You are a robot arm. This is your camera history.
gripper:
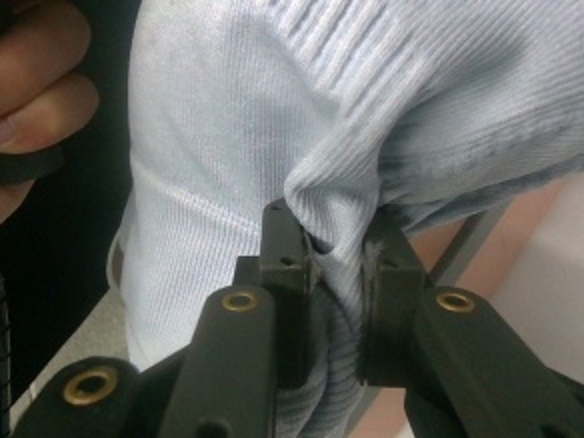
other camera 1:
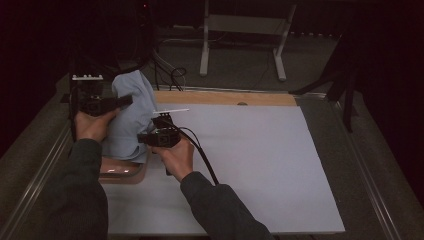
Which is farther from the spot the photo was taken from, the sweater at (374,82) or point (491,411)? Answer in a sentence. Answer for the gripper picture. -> Between the sweater at (374,82) and point (491,411), the one lying at greater depth is the sweater at (374,82).
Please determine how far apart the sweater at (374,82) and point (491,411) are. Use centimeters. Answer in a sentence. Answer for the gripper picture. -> The segment joining the sweater at (374,82) and point (491,411) has a length of 5.4 cm.
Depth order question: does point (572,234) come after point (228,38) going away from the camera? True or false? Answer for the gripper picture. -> true
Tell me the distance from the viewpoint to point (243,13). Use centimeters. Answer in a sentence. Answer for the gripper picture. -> The depth at point (243,13) is 8.1 cm.
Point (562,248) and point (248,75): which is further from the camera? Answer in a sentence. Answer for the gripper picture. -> Of point (562,248) and point (248,75), the more remote from the camera is point (562,248).
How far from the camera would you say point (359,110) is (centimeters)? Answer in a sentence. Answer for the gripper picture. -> Seen from the camera, point (359,110) lies at a depth of 7.9 cm.
